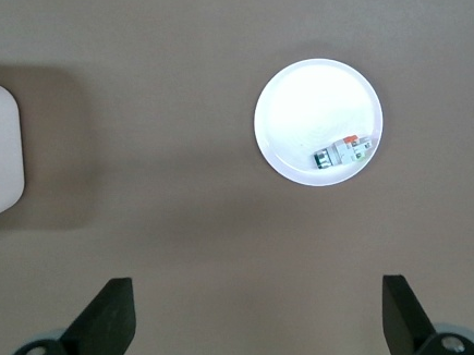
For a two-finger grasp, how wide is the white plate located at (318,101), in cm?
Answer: 18.5
